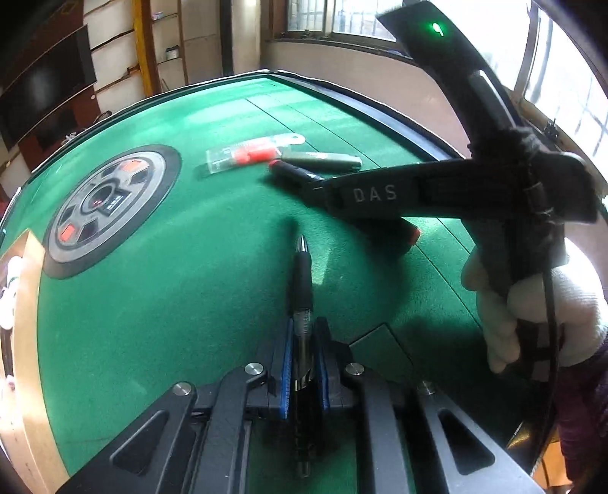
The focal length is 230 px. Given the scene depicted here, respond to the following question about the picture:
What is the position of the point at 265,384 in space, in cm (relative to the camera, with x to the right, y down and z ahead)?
(-1.2, 4.3, 7.3)

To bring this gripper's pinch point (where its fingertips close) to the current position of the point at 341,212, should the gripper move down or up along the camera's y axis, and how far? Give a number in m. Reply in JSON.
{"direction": "up", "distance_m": 0.055}

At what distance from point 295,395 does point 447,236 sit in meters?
0.175

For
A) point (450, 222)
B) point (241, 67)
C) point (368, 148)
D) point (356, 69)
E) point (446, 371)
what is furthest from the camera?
point (241, 67)

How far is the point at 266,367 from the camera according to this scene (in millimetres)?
81

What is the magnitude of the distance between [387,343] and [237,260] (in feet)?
0.361

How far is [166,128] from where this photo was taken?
29.4 centimetres

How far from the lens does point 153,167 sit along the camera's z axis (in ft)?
0.734

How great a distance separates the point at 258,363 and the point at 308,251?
0.092 m

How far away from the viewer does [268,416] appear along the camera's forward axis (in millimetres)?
63

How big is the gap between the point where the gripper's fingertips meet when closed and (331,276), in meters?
0.038

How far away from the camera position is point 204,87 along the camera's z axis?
1.436ft

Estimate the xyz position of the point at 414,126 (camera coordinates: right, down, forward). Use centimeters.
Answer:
(18.0, -21.4, 29.1)

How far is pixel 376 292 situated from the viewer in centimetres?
14.4

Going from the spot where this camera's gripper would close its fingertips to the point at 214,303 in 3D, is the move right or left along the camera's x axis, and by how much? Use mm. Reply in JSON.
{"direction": "left", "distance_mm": 53}

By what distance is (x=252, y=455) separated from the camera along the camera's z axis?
0.087 meters

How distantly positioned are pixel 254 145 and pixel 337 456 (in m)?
0.264

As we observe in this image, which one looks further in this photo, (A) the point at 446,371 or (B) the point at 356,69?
(B) the point at 356,69

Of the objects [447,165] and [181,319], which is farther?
[181,319]

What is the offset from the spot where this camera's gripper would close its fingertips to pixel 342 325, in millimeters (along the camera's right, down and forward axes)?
(25, 2, 1)

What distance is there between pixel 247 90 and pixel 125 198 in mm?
382

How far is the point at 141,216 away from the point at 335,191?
18.2cm

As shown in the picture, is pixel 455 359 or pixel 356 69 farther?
pixel 356 69

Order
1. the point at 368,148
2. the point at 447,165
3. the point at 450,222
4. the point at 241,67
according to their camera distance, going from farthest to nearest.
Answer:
1. the point at 241,67
2. the point at 368,148
3. the point at 450,222
4. the point at 447,165

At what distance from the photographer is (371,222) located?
0.176 m

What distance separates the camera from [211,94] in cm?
40.5

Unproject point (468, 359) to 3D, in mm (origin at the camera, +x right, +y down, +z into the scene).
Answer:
(112, 65, 116)
